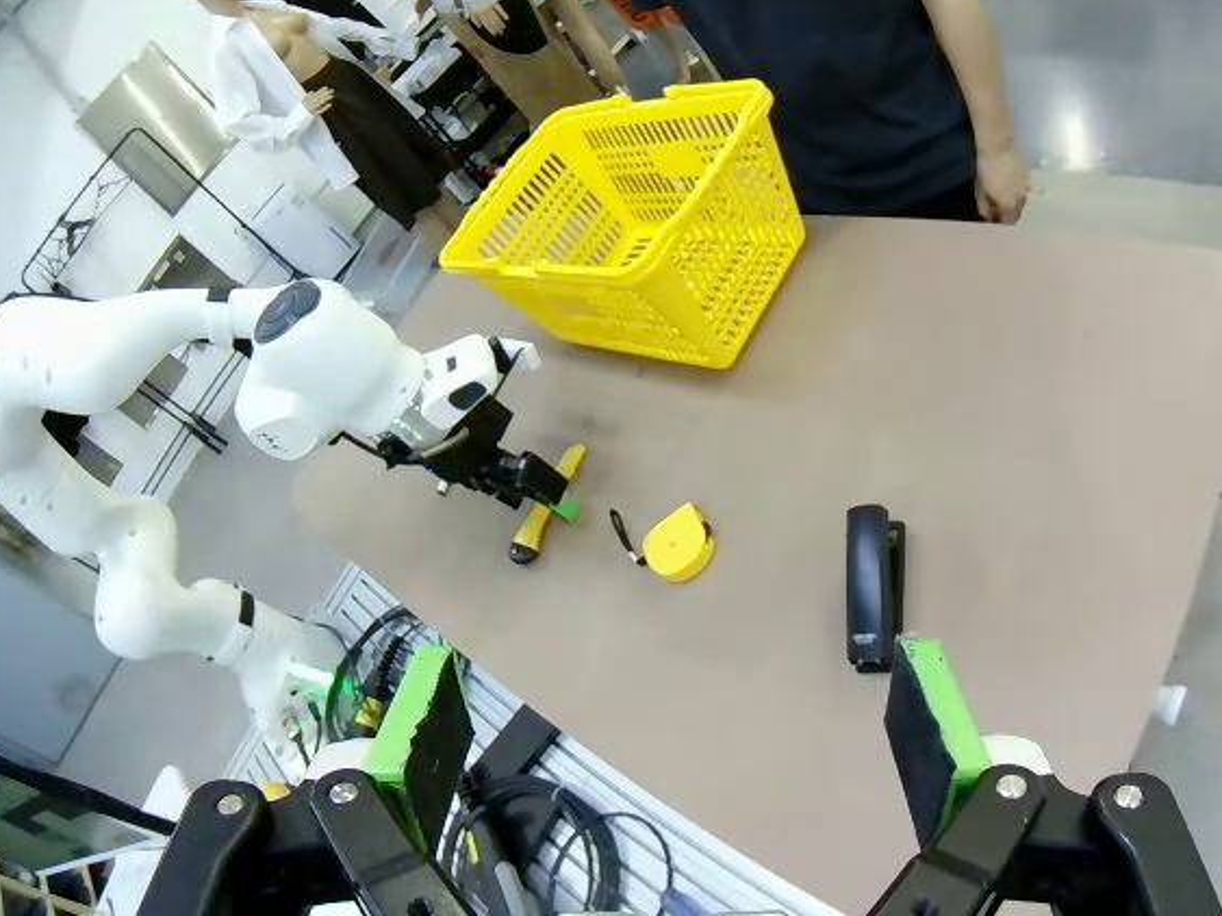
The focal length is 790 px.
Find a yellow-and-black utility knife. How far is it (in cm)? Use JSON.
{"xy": [541, 515], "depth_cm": 79.4}
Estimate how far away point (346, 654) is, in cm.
108.0
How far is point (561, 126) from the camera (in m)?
0.913
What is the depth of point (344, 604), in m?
1.153
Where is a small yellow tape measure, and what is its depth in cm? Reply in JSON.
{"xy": [676, 541], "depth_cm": 67.2}
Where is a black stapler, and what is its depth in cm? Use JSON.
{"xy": [873, 582], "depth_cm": 52.5}
